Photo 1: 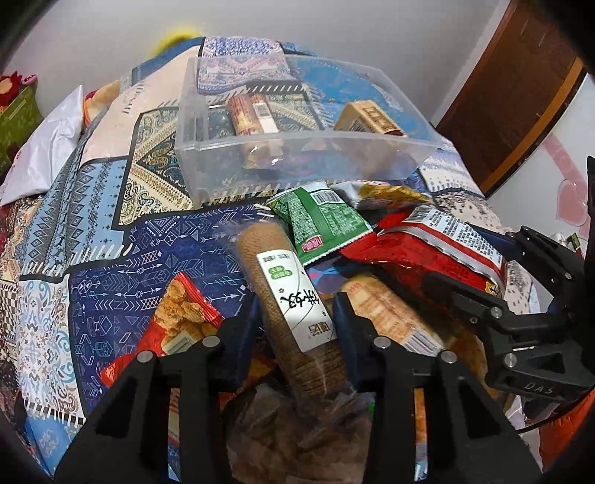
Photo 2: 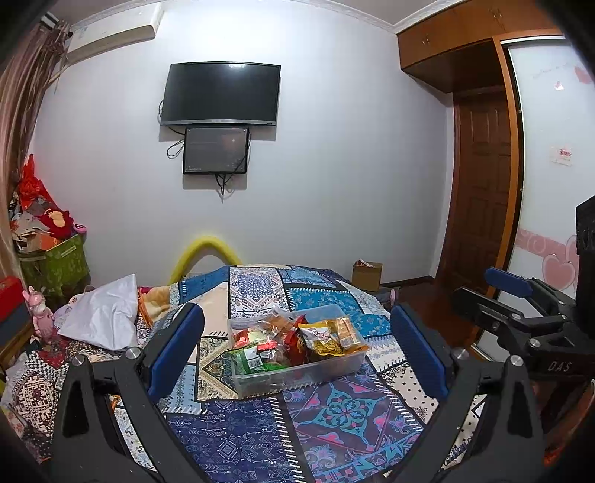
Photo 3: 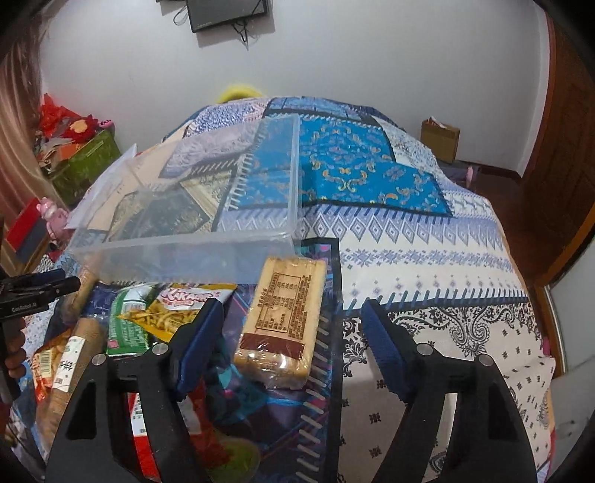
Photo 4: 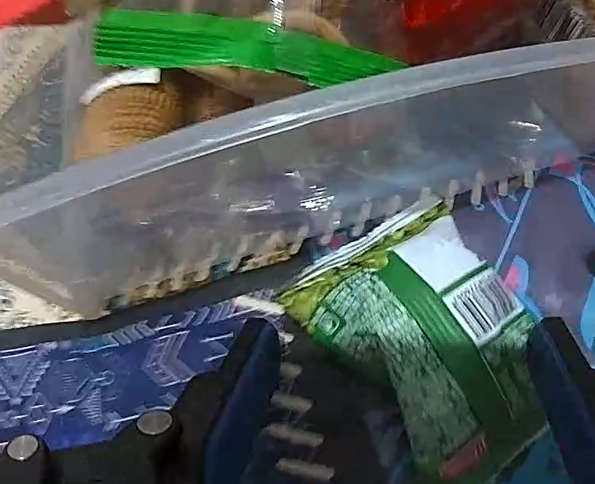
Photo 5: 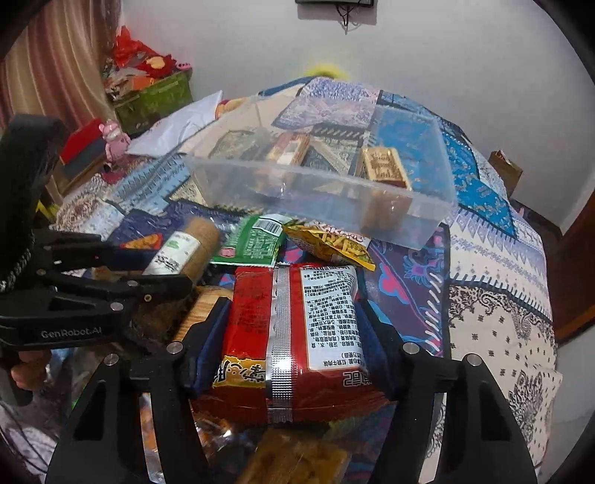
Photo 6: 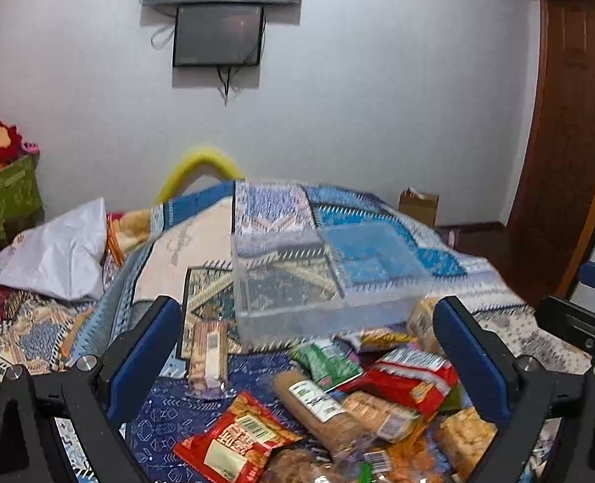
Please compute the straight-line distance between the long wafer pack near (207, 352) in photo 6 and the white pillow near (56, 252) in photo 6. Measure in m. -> 0.680 m.
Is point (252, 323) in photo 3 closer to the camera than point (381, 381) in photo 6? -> Yes.
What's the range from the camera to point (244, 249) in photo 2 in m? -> 1.515 m.
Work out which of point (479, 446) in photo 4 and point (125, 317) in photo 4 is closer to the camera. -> Point (479, 446) in photo 4.
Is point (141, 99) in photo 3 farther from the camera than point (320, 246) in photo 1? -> Yes.
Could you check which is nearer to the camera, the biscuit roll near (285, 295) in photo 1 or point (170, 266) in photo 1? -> The biscuit roll near (285, 295) in photo 1.
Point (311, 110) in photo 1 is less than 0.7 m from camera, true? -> Yes.
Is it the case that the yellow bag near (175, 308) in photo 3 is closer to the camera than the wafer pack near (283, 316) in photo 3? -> No.
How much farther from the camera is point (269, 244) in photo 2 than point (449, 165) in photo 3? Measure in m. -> 0.639 m.
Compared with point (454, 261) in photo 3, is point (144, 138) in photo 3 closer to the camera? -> No.
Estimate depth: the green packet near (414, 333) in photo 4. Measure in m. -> 0.111 m.
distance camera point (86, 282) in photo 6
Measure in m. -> 0.668 m.
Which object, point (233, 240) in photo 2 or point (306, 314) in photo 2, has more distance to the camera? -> Point (233, 240) in photo 2.
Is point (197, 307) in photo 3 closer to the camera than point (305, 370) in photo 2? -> Yes.
